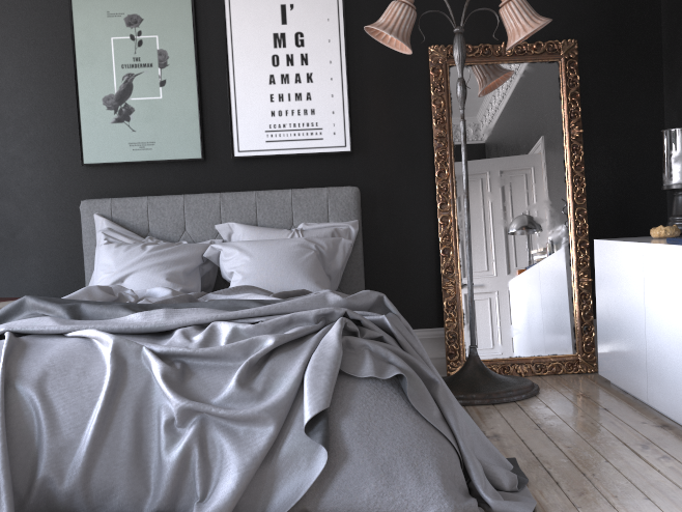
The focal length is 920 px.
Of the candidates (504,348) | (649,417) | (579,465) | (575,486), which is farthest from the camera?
(504,348)

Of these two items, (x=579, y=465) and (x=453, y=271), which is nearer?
(x=579, y=465)

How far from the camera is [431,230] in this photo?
612 centimetres

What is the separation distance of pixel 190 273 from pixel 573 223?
2.48 metres

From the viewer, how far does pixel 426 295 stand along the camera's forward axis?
6.14 metres

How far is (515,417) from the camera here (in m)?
4.77

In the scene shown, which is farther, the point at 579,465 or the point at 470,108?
the point at 470,108

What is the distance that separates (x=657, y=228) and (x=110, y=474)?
3.29 meters

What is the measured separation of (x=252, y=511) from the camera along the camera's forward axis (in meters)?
3.25

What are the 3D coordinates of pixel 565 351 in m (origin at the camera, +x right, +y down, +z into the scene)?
(1.47, 0.63, 5.94)

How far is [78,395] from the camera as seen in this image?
3.39 meters

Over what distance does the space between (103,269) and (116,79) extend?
52.9 inches

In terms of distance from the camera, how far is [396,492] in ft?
10.4

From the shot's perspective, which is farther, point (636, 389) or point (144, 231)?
point (144, 231)

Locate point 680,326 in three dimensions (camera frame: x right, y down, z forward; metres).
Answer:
(1.57, 0.33, 4.17)

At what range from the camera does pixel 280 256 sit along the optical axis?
5.41 metres

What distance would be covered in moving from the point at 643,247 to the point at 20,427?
308 cm

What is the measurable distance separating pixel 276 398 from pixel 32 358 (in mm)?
978

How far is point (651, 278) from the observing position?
455 centimetres

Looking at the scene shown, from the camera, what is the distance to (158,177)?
6.11 m

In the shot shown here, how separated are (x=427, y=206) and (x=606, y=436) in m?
2.31

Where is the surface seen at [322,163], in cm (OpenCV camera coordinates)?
(-12, -61, 611)

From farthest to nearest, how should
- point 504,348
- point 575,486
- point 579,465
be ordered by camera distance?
point 504,348 → point 579,465 → point 575,486
